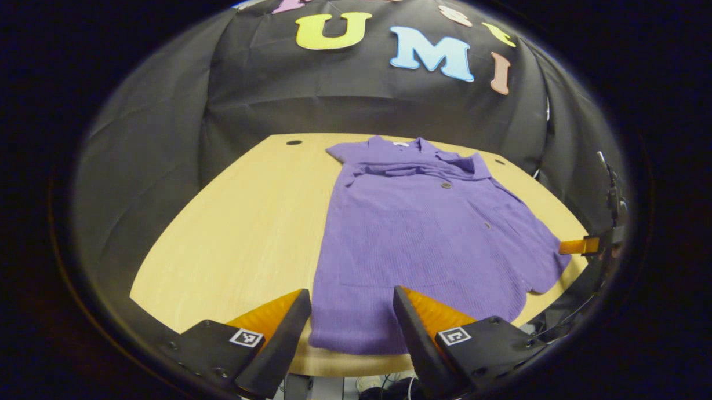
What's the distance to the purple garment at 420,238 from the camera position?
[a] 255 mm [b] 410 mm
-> a
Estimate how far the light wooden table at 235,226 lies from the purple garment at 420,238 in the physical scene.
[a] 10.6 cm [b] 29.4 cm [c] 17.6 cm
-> b
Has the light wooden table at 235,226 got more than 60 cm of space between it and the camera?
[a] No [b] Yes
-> a
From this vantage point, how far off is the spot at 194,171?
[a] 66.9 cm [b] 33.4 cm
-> a
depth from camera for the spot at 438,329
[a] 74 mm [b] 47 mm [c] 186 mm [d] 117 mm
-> a
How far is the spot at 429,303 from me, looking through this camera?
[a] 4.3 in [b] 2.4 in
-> a
